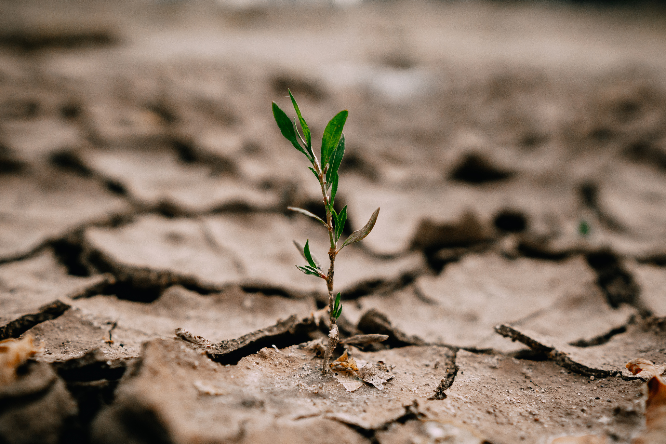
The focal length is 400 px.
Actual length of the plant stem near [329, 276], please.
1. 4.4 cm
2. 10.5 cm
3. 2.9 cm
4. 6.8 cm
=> 4
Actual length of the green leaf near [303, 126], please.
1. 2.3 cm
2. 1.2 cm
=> 1
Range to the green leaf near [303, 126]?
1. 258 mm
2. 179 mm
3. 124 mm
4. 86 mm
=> 3
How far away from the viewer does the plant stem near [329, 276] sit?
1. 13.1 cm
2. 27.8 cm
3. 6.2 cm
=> 1
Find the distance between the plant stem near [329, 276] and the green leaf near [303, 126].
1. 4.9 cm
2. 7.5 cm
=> 1
